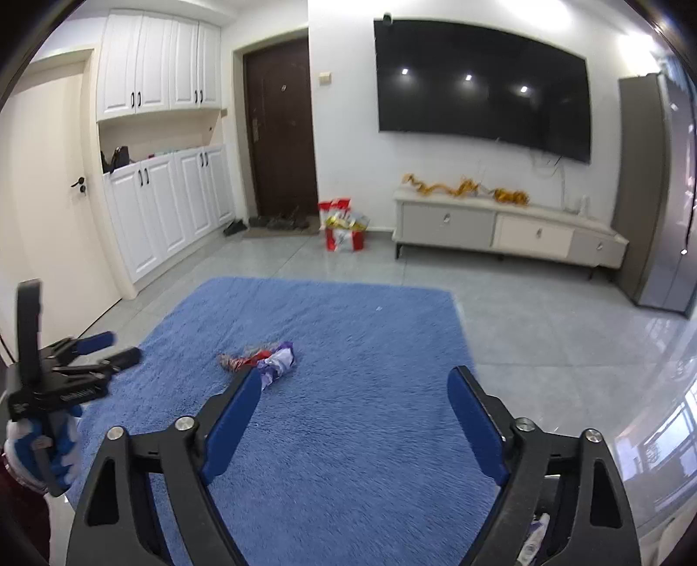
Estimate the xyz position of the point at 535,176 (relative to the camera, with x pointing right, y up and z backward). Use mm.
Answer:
(1270, 838, -1428)

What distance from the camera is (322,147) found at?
1713 mm

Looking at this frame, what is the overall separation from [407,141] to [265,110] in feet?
5.403

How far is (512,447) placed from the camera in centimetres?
6.5

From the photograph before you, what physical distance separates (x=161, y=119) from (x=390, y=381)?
2.661m

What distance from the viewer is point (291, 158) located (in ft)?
7.851

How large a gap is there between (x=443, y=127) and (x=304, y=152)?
1.457 metres

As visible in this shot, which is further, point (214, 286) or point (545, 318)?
point (545, 318)

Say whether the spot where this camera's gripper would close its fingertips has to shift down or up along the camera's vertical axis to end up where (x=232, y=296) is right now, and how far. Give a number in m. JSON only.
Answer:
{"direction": "up", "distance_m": 0.037}

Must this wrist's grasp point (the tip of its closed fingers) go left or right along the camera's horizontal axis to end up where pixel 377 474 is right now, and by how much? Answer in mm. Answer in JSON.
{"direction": "right", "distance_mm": 22}

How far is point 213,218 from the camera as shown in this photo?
2.300 m

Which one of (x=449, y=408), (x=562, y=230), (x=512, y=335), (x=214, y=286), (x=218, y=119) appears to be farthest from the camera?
(x=218, y=119)

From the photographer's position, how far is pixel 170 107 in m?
1.409

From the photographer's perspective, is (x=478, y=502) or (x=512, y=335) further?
(x=512, y=335)

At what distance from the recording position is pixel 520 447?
63 mm

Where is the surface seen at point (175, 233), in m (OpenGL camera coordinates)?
(-1.509, 0.533, -1.862)

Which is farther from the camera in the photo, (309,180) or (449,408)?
(309,180)

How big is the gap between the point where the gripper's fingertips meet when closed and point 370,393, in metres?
0.207

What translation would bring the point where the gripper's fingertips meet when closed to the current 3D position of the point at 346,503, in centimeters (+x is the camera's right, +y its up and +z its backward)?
(-0.9, -16.1, -7.1)

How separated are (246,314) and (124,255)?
1.742 meters

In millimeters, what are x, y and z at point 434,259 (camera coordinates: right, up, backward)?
(532, 248, -1718)

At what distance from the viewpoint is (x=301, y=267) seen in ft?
5.664

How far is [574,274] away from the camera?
59.67 inches

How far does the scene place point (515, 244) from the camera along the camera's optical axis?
4.857 feet

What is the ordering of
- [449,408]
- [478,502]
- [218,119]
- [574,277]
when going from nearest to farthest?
[478,502] < [449,408] < [574,277] < [218,119]

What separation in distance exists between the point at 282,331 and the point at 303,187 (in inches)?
95.82

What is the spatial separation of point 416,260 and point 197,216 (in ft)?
6.383
